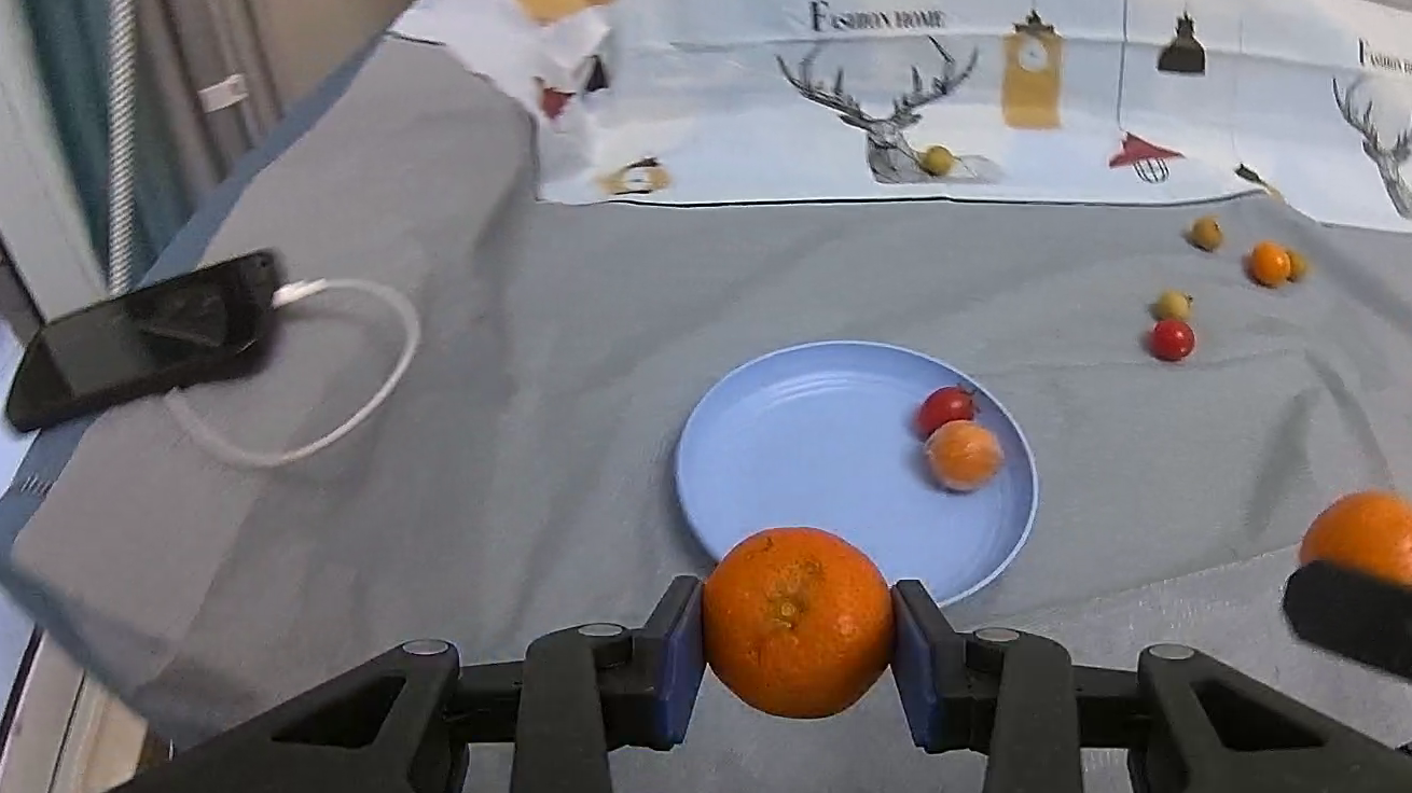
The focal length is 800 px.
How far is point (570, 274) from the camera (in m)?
0.57
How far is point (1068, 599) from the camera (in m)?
0.39
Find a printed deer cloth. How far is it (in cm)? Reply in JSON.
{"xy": [811, 74], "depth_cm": 71.8}
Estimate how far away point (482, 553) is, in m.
0.40
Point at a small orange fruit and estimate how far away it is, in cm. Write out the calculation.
Position in the image: (966, 458)
Opposite edges: (948, 422), (980, 486)
Span in the image = √((980 - 948)² + (486 - 422)²) = 72 px
True span ≈ 3.9 cm
Depth = focal length × true span / span in the image = 800 × 3.9 / 72 = 43.3 cm
